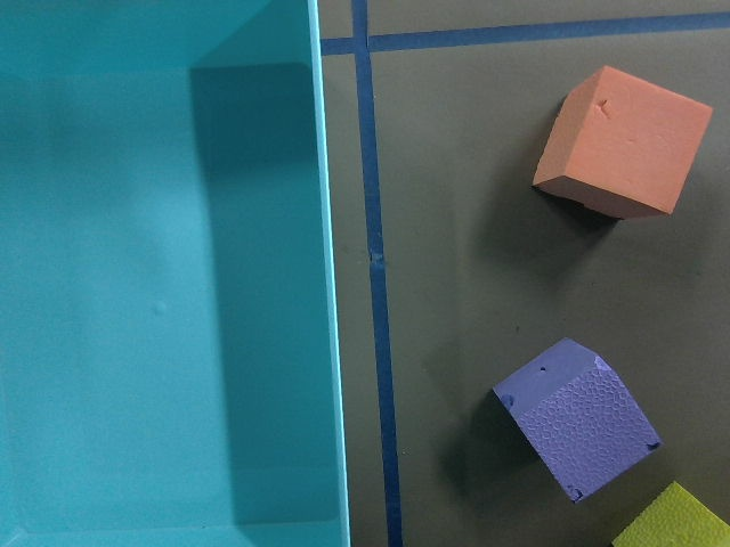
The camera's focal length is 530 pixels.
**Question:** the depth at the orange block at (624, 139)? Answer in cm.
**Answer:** 28.0 centimetres or so.

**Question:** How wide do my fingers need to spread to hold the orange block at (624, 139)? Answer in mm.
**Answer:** Something like 80 millimetres.

